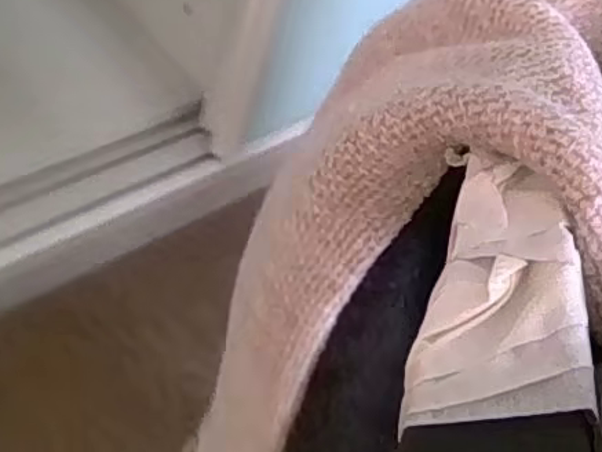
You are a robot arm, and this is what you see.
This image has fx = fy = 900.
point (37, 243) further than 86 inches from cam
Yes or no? No
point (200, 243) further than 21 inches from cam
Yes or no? Yes
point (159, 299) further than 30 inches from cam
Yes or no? Yes
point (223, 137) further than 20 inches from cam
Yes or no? Yes
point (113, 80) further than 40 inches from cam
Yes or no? Yes
